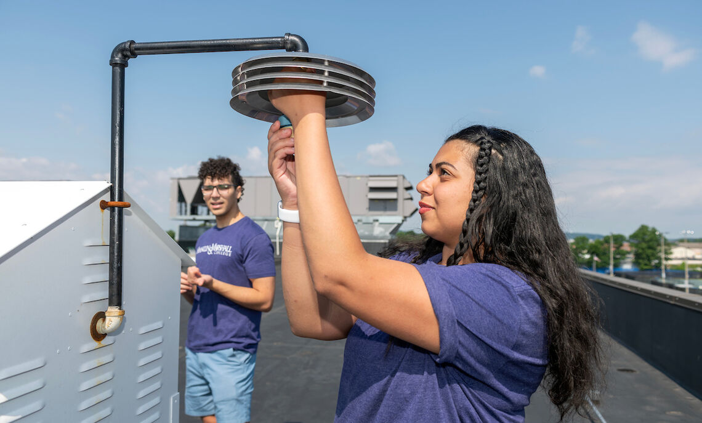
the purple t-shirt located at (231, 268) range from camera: 2.94 metres
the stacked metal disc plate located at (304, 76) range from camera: 1.21 metres
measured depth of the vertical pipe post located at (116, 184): 1.59 metres
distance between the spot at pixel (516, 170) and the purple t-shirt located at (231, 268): 1.82 metres
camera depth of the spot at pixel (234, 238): 2.99 metres
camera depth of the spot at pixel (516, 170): 1.41 metres
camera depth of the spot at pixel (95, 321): 1.55 metres
